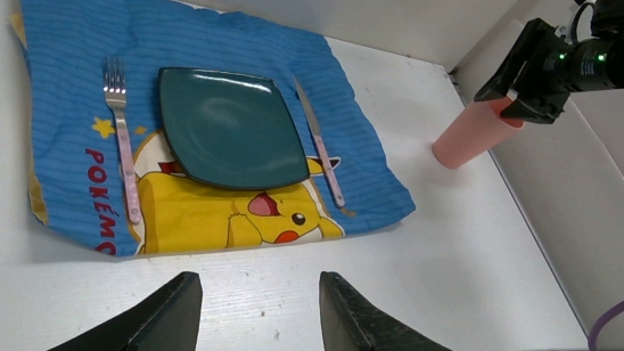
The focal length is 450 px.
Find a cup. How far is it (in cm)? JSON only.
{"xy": [478, 128], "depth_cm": 68.4}
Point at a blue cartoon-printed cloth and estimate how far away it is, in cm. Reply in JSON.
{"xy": [81, 19], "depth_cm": 51.4}
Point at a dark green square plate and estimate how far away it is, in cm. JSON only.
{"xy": [232, 138], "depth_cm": 54.6}
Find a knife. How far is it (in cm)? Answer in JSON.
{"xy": [313, 124], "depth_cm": 64.4}
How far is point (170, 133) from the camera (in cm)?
50.5
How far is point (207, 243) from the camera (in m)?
0.473
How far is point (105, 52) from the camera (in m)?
0.523
